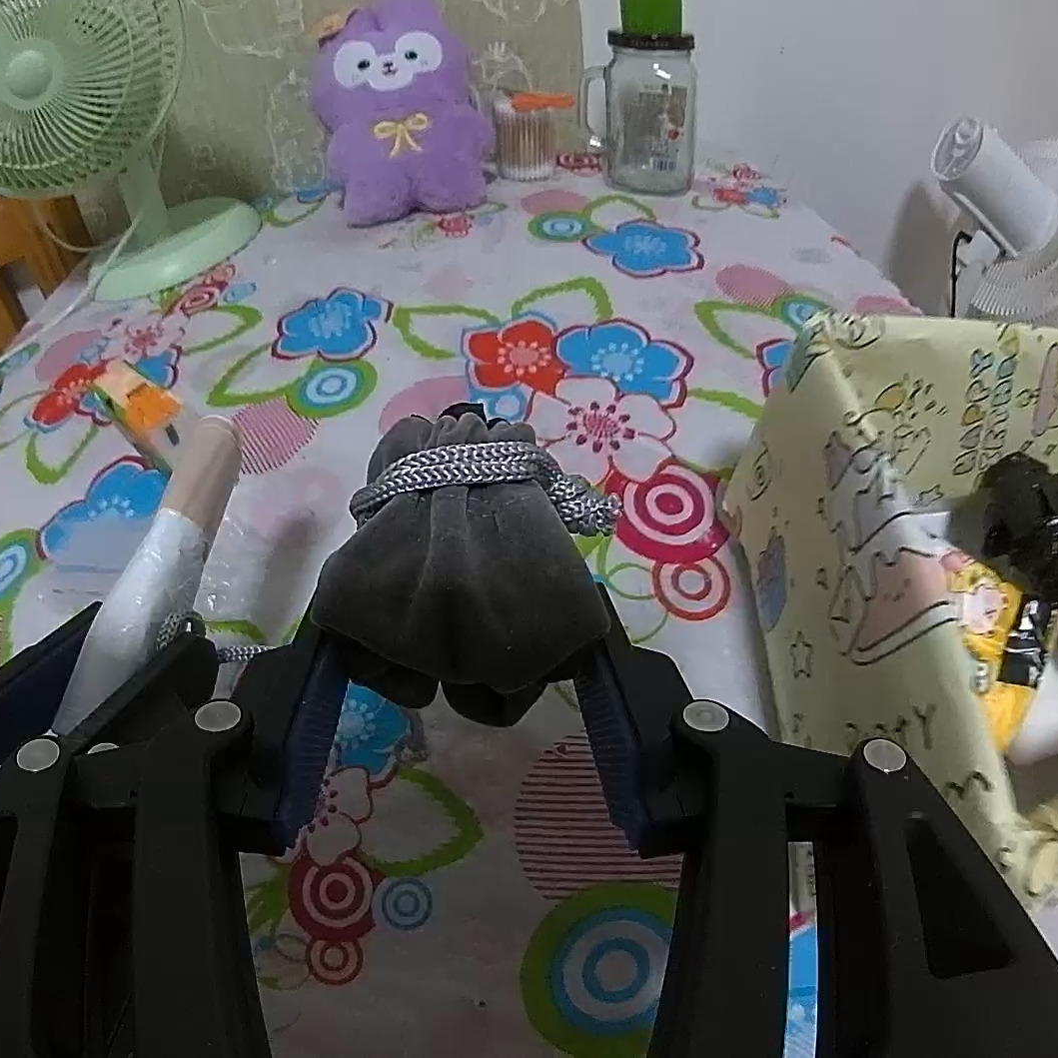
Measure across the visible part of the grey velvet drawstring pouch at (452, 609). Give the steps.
Real size: about 4.6 cm
Opposite edges: (364, 685), (559, 519)
Size in the image = sqrt((559 - 364)^2 + (685 - 519)^2) = 256 px
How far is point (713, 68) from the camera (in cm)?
51.6
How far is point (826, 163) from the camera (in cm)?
58.3
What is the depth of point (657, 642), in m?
0.196
